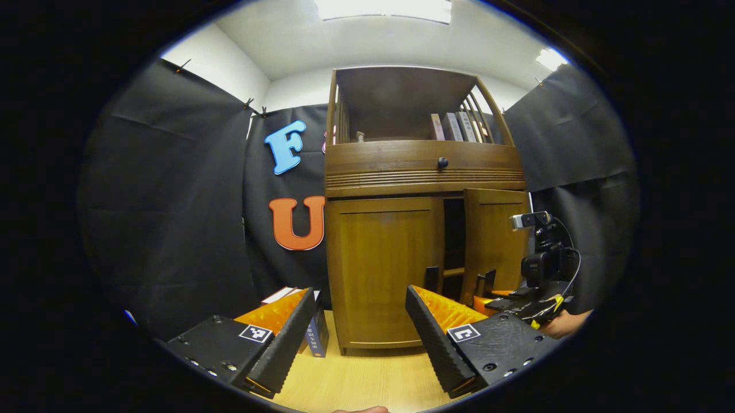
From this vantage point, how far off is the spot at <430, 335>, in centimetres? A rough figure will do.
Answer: 8 cm.
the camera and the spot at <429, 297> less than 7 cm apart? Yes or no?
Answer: No.
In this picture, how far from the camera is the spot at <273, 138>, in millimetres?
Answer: 856 mm.
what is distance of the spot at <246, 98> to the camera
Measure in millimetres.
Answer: 1134 mm.
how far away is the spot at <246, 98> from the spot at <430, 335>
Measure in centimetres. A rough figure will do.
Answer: 201 cm.
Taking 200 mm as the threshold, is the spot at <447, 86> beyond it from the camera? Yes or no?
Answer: Yes.
